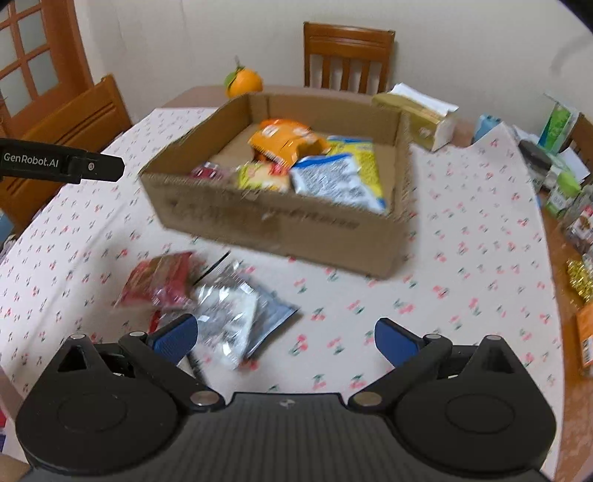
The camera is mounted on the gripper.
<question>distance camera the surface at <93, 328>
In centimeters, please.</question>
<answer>I'd say 22.0 centimeters.</answer>
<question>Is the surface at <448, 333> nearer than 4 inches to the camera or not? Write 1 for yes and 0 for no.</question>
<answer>0</answer>
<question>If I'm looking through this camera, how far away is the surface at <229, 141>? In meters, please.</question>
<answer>I'd say 0.385 meters.</answer>
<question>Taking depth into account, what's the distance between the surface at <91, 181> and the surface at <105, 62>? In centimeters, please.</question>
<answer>Close to 174.3 centimeters.</answer>
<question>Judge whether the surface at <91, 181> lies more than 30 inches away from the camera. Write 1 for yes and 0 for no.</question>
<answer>0</answer>
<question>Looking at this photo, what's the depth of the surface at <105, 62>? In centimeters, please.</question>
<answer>It's roughly 125.0 centimeters from the lens.</answer>
